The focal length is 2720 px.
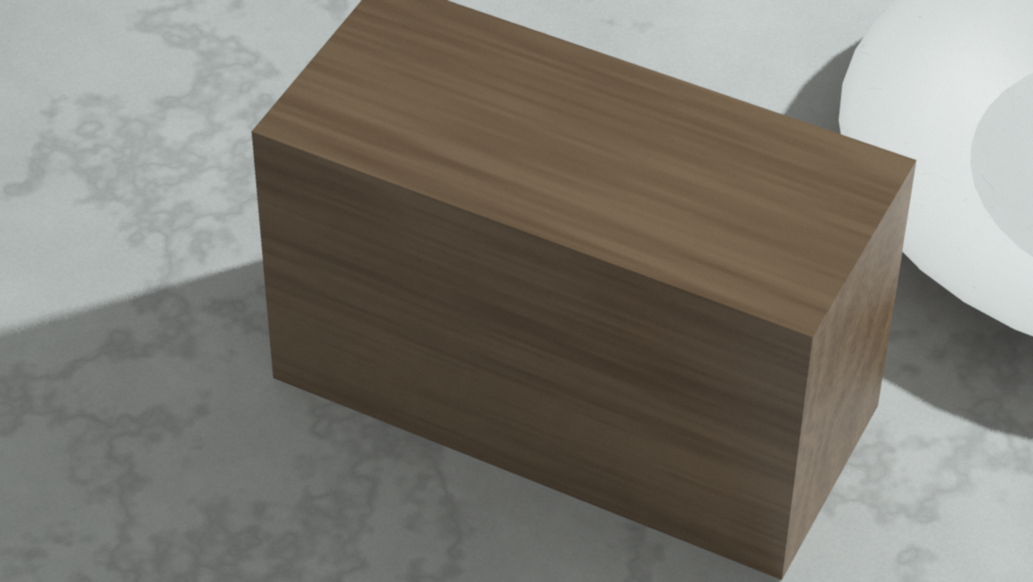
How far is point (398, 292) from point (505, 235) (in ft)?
0.139

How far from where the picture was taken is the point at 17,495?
0.654 m

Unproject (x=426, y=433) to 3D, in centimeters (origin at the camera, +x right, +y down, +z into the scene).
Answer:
(-2.2, 3.5, 66.5)

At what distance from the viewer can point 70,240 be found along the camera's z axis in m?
0.712

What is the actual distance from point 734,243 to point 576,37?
18.6 centimetres

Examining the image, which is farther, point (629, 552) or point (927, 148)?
point (927, 148)

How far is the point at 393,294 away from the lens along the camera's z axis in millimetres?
634

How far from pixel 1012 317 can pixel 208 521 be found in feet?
0.666

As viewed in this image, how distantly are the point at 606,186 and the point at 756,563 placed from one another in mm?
99

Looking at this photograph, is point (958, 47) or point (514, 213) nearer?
point (514, 213)

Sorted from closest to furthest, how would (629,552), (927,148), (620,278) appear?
1. (620,278)
2. (629,552)
3. (927,148)

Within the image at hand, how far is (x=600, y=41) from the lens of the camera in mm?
767

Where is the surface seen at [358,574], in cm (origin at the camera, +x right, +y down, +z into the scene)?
(-3.7, 6.6, 63.8)

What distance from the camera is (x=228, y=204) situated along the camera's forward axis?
722mm

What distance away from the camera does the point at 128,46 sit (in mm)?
765

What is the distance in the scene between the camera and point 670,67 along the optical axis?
0.760 meters

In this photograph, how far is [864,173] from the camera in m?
0.610
